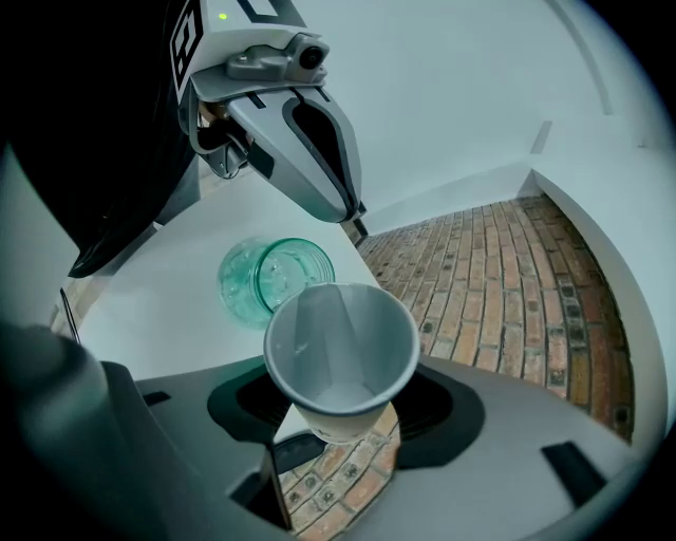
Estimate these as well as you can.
What's the range from the camera to point 297,236? (Unit: centimetres)

approx. 36.6 centimeters

How much farther from the viewer is point 440,280 than point 199,238? (Unit: centimetres)

approx. 31.4 centimeters

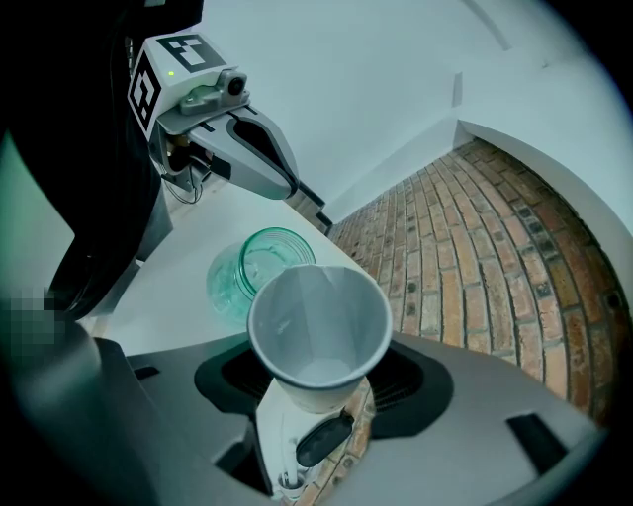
What's the range from the camera to point 453,197? (Unit: centimetres)

approx. 48.2 centimeters

How much farther from the viewer is point 326,251 than point 226,214? (Unit: centimetres)

approx. 14.6 centimeters

